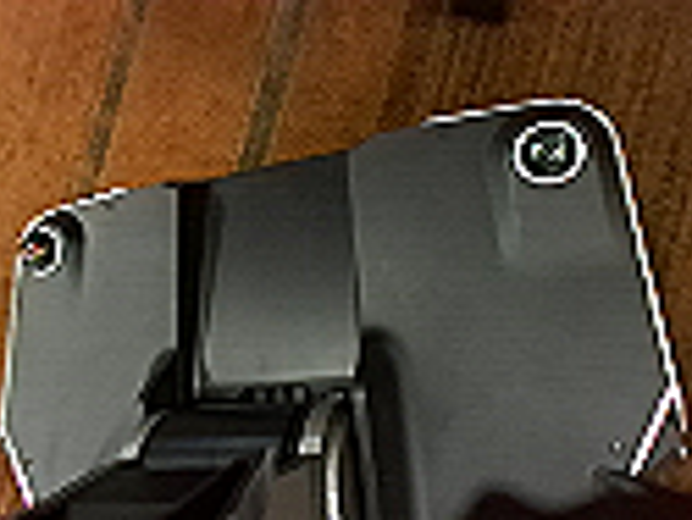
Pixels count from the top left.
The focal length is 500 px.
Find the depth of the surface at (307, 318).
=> 48.0 cm
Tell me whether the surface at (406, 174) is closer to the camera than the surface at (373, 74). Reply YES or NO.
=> YES
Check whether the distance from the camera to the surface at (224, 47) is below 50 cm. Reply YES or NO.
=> NO
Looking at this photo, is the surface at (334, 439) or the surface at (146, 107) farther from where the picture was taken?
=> the surface at (146, 107)
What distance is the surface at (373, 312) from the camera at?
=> 43.6 cm
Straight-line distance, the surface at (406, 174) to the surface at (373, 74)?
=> 34.6 cm
